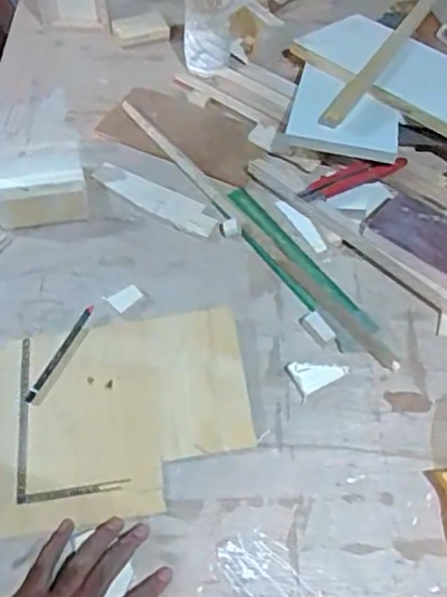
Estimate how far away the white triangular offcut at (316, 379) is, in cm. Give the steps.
Edge pixels: (286, 372), (348, 372)
Actual size across the line of sight ≈ 6.4 cm
Size in pixels = 348 - 286 = 62 px
Focal length ≈ 640 px
Distance from the camera = focal length · actual size / size in pixels = 640 · 6.4 / 62 = 66.1 cm
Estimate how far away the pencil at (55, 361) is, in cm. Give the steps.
Edge pixels: (94, 308), (28, 404)
Actual size across the line of sight ≈ 12.0 cm
Size in pixels = √((94 - 28)² + (404 - 308)²) = 116 px
Distance from the camera = focal length · actual size / size in pixels = 640 · 12.0 / 116 = 66.2 cm
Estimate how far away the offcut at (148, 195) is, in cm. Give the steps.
Edge pixels: (93, 173), (217, 228)
Actual size across the line of sight ≈ 16.7 cm
Size in pixels = √((217 - 93)² + (228 - 173)²) = 136 px
Distance from the camera = focal length · actual size / size in pixels = 640 · 16.7 / 136 = 78.6 cm
